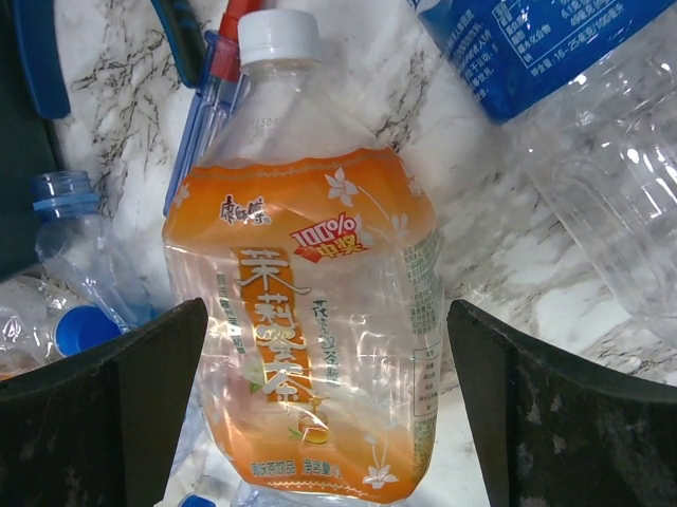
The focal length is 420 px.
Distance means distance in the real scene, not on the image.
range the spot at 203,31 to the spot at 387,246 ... 144 mm
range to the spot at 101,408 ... 86 mm
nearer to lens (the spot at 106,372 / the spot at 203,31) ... The spot at 106,372
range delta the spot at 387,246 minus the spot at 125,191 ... -108 mm
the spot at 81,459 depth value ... 79 mm
